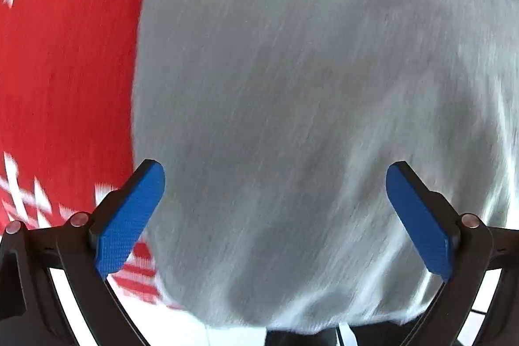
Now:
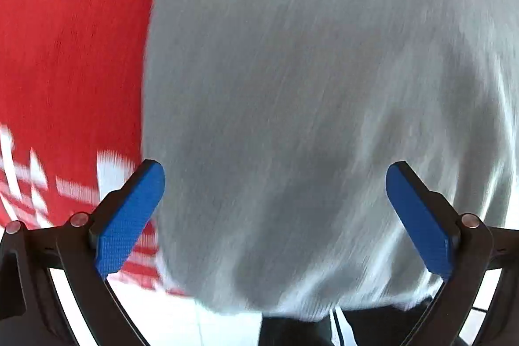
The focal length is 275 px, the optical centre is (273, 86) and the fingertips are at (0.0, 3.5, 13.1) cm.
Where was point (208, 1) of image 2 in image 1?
[192, 37]
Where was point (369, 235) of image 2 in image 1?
[356, 265]
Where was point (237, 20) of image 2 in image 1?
[222, 56]
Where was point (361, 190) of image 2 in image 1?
[347, 224]
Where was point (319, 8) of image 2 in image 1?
[307, 39]
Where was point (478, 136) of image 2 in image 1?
[474, 164]
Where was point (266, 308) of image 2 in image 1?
[264, 324]
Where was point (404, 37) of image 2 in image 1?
[397, 67]
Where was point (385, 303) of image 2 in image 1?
[379, 319]
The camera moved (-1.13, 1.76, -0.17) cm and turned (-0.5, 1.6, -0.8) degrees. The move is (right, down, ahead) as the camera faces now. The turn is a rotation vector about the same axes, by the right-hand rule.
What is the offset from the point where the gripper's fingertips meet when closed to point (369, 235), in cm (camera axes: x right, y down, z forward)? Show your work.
Same point in image 1: (356, 265)
Lens distortion: too large to triangulate
Depth ≈ 13.7 cm
Right of the camera ≈ 5.7 cm
Down from the camera ≈ 8.8 cm
From the fingertips = (right, down, depth) - fingertips = (5.7, 8.8, 13.7) - (0.0, 3.5, 13.1) = (5.7, 5.3, 0.6) cm
If I closed now, would that point be between the fingertips? no
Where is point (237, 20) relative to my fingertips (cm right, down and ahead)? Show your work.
Same point in image 1: (222, 56)
Lens distortion: small
Without the rotation = (222, 56) rotated by (0.5, -1.6, 0.8) degrees = (214, 53)
Parallax in y = 53 - 20 = 33 px
Pixels from centre = 53 - 86 = -33 px
Depth = (focal length × move down - pixels from centre × move ahead) / parallax = (275 × 1.76 - (-33) × (-0.17)) / 33 = (484 - 5.61) / 33 = 478.39 / 33 = 14.5 cm
Right of the camera = (x - centre x) × depth / focal length = (237 - 273) × 14.5 / 275 = -1.9 cm
Down from the camera = (y - centre y) × depth / focal length = (20 - 86) × 14.5 / 275 = -3.5 cm
From the fingertips = (right, down, depth) - fingertips = (-1.9, -3.5, 14.5) - (0.0, 3.5, 13.1) = (-1.9, -7.0, 1.4) cm
If I closed now, would that point be between the fingertips? no
